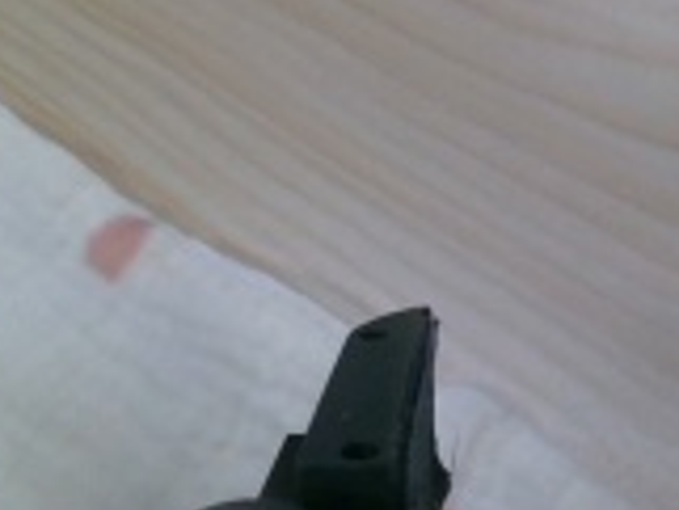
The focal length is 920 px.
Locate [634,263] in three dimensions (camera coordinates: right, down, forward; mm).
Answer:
(52, 1, 156)

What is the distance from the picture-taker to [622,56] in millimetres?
185

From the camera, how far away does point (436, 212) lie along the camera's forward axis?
0.18 meters

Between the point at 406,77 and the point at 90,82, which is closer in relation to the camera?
the point at 406,77

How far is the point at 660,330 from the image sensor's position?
0.483 ft

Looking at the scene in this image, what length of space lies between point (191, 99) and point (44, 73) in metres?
0.05

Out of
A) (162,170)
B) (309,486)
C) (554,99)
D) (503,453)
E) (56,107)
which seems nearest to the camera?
(309,486)

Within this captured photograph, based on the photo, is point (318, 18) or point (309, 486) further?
point (318, 18)

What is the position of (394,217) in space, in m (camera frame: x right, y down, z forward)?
(0.011, -0.007, 0.182)

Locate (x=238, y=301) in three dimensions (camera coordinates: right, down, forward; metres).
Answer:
(-0.019, 0.009, 0.184)

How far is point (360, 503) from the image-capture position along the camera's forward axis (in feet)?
0.23

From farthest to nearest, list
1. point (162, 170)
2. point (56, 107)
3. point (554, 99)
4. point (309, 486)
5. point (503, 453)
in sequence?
point (56, 107) → point (162, 170) → point (554, 99) → point (503, 453) → point (309, 486)

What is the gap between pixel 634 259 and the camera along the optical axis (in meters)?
0.16

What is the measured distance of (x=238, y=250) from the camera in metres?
0.19

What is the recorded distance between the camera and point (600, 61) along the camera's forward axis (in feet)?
0.61

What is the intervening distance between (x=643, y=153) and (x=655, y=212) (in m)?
0.01

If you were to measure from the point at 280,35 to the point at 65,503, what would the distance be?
11.6 centimetres

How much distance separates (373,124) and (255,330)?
0.05 meters

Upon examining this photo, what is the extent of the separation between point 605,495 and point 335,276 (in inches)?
2.70

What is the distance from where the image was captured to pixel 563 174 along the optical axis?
0.567ft

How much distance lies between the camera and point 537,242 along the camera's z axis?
6.54 inches
